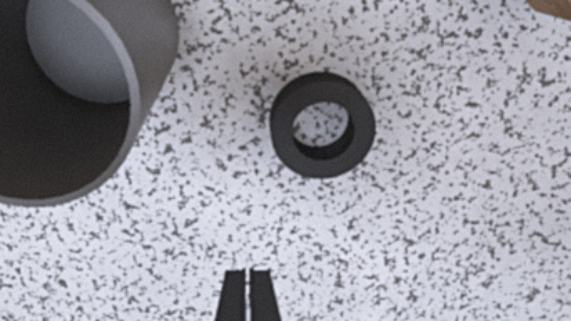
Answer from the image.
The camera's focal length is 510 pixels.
The direct distance between the spot at x=214, y=282 and the mug located at x=36, y=61 works out to 16.8cm.
The distance between the lens and the mug located at x=36, y=61 is 24.8cm.
Given the spot at x=335, y=270 and the spot at x=154, y=47, the farther one from the lens is the spot at x=335, y=270.
As far as I can tell, the spot at x=214, y=282 is 32.0cm from the camera.
Seen from the camera, the spot at x=165, y=173 lies at a depth of 28.6cm.
The z-distance from the camera to the spot at x=510, y=60 is 27.3cm.
The estimated depth of the spot at x=38, y=303 from the camera is 31.8cm.
